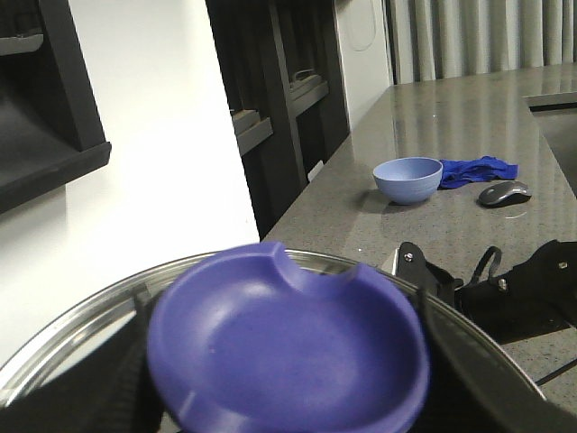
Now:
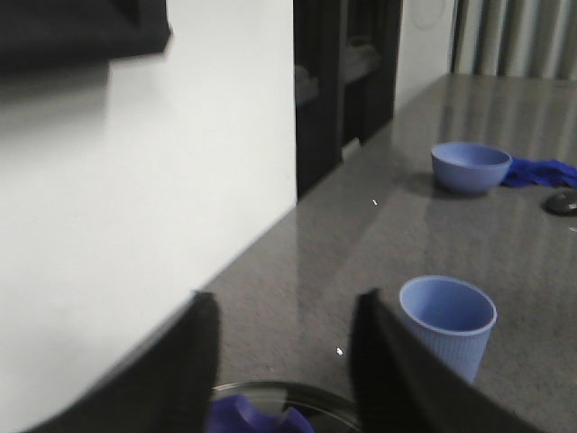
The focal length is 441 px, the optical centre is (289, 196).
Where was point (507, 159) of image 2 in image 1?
[440, 166]
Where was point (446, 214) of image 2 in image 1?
[395, 226]
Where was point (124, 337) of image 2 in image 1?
hidden
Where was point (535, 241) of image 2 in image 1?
[473, 236]
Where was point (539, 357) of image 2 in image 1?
hidden
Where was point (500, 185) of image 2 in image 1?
[439, 189]
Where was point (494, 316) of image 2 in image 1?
hidden
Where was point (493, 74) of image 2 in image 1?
[433, 79]
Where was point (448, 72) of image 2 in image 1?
[392, 85]
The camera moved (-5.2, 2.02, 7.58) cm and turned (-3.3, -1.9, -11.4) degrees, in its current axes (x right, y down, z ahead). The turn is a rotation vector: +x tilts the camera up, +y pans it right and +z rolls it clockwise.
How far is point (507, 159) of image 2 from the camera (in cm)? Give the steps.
Match in image 1: (440, 166)
Lens distortion: small
With the camera's turn undone = (440, 166) rotated by (3.3, 1.9, 11.4) degrees = (463, 172)
Shift in x = 463 - 507 = -44 px
Pixels from centre = 463 - 289 = 174 px
Depth = (focal length * move right - pixels from centre * move ahead) / shift = (441 * (-5.2) - 174 * 7.58) / (-44) = (-2293.2 - 1318.92) / (-44) = -3612.12 / (-44) = 82.1 cm
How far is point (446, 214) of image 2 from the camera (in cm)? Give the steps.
Match in image 1: (395, 226)
Lens distortion: small
With the camera's turn undone = (395, 226) rotated by (3.3, 1.9, 11.4) degrees = (405, 223)
Shift in x = 405 - 446 = -41 px
Pixels from centre = 405 - 289 = 116 px
Depth = (focal length * move right - pixels from centre * move ahead) / shift = (441 * (-5.2) - 116 * 7.58) / (-41) = (-2293.2 - 879.28) / (-41) = -3172.48 / (-41) = 77.4 cm
